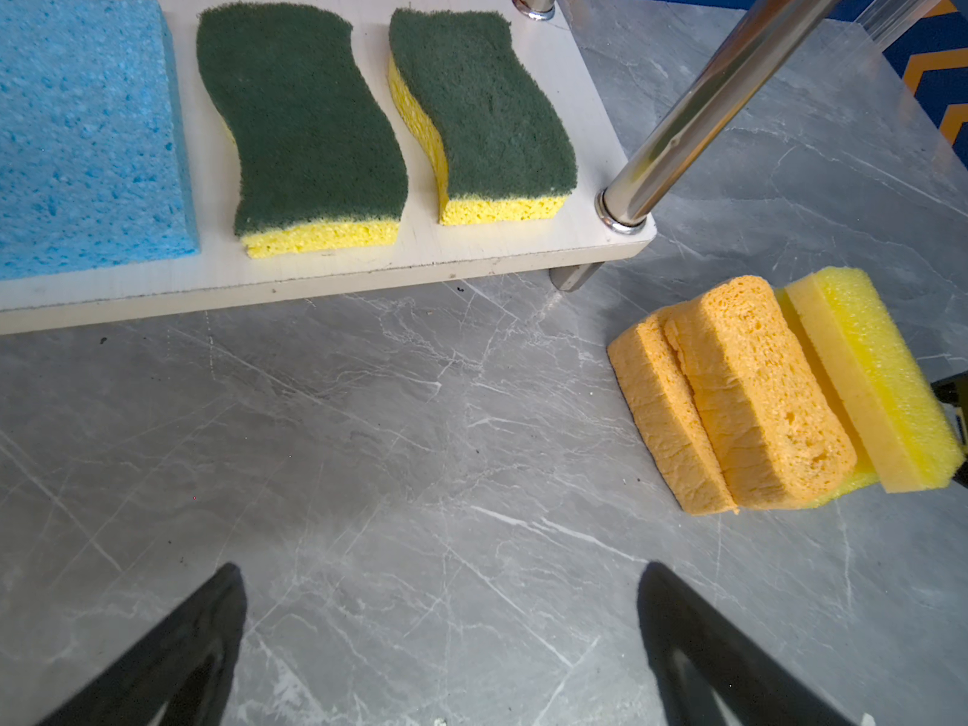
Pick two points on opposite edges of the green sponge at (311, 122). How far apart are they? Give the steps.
Real size ≈ 6.3 cm
Endpoints: (234, 140), (379, 108)
Size in the image = √((379 − 234)² + (140 − 108)²) = 148 px
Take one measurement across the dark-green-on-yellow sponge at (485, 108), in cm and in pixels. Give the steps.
Real size ≈ 6.7 cm
Endpoints: (415, 135), (539, 88)
Size in the image = √((539 − 415)² + (135 − 88)²) = 133 px
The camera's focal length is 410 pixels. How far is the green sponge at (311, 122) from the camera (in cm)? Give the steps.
Distance = focal length × real size ÷ size in the image = 410 × 6.3 ÷ 148 = 17.5 cm
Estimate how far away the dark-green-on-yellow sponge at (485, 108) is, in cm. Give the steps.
Distance = focal length × real size ÷ size in the image = 410 × 6.7 ÷ 133 = 20.7 cm
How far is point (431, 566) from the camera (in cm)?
20.8
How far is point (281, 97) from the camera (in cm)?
17.1
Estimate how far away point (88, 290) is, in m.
0.15
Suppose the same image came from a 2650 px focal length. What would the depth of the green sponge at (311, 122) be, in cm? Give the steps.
Distance = focal length × real size ÷ size in the image = 2650 × 6.3 ÷ 148 = 112.8 cm
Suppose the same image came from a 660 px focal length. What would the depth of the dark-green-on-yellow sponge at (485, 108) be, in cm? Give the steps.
Distance = focal length × real size ÷ size in the image = 660 × 6.7 ÷ 133 = 33.2 cm
